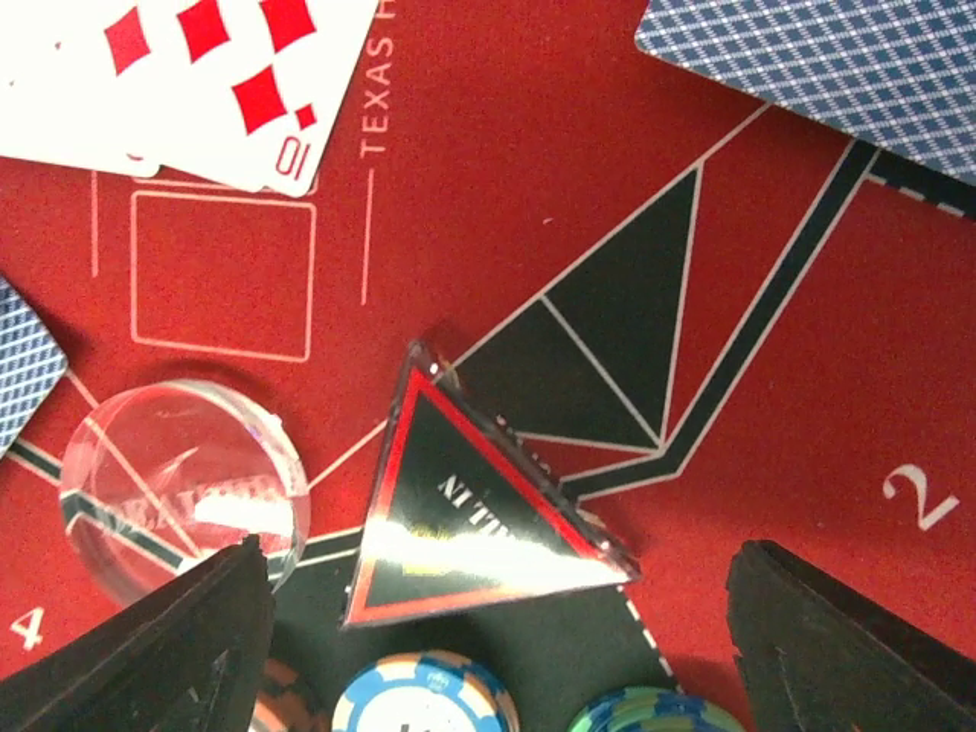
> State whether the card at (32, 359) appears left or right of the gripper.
left
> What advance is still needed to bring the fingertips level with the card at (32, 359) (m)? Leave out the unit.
0.056
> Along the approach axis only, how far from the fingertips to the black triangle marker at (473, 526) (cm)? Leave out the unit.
2.7
